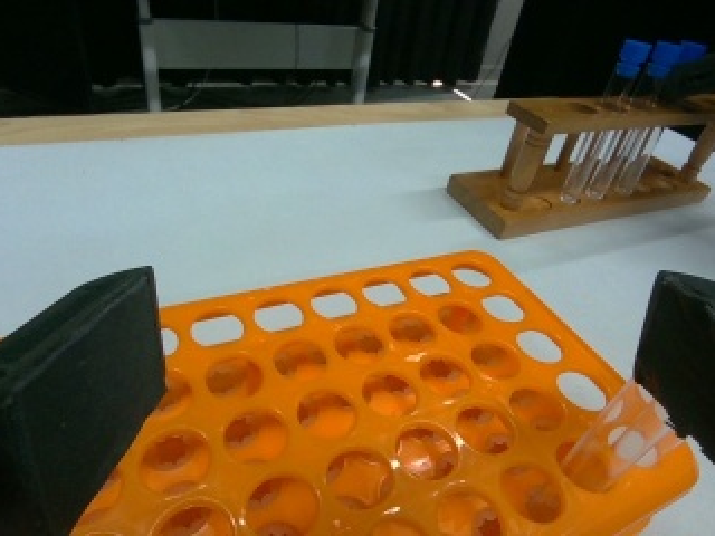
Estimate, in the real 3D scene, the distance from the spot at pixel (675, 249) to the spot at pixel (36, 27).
1.693 meters.
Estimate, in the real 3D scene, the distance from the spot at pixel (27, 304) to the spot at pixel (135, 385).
0.193 meters.
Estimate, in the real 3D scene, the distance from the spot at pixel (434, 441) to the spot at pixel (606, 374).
0.075 meters.
